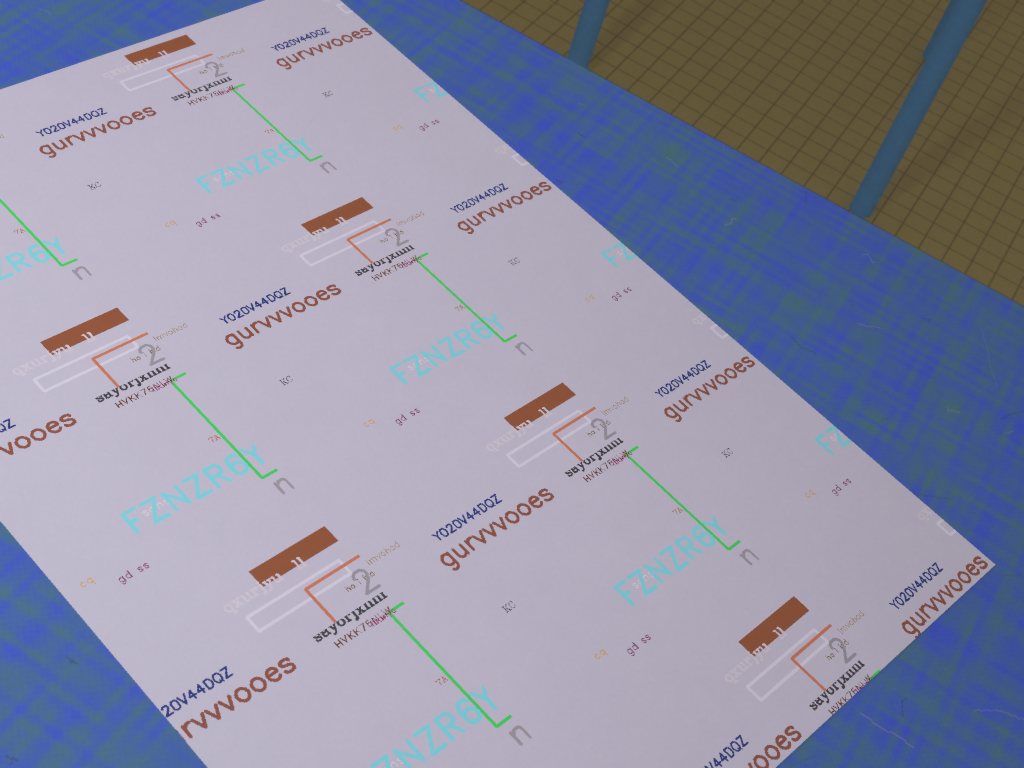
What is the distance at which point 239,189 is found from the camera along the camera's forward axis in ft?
1.544

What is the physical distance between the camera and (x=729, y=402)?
0.460 metres

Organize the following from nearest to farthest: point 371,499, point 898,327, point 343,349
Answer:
point 371,499, point 343,349, point 898,327

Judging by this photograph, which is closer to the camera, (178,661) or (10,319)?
(178,661)

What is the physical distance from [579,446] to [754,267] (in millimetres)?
105

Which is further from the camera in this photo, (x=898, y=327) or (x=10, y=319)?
(x=898, y=327)

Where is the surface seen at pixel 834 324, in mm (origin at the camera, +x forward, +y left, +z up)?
(493, -101, 19)

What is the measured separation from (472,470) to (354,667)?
0.230 ft

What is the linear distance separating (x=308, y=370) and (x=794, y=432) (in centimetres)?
14.1

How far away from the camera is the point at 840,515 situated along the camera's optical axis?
440 millimetres

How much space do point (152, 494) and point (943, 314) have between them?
0.856ft

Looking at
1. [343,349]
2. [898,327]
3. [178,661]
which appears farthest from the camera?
[898,327]

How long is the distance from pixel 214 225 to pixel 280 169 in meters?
0.034

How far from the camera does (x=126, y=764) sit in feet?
1.127

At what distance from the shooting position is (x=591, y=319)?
469mm

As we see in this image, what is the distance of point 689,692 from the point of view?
390 millimetres

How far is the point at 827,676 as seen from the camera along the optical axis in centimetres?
40.3

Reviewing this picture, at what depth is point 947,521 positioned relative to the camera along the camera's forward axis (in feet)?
1.472

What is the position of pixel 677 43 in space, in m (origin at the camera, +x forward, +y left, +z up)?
(2.006, -0.210, 0.432)

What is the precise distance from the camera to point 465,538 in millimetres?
405

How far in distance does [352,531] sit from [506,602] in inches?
1.68

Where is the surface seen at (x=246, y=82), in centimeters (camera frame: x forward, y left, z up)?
(50.4, 8.5, 9.6)

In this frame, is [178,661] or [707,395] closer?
[178,661]
